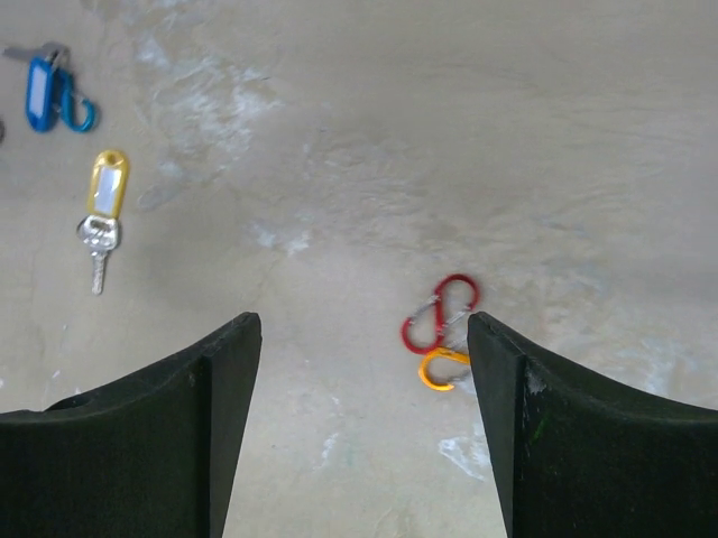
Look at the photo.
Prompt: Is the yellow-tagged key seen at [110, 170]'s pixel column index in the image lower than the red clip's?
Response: yes

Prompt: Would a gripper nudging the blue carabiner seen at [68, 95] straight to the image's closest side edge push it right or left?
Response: left

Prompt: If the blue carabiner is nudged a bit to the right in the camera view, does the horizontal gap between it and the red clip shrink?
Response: yes

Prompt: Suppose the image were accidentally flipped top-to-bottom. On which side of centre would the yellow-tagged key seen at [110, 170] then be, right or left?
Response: left

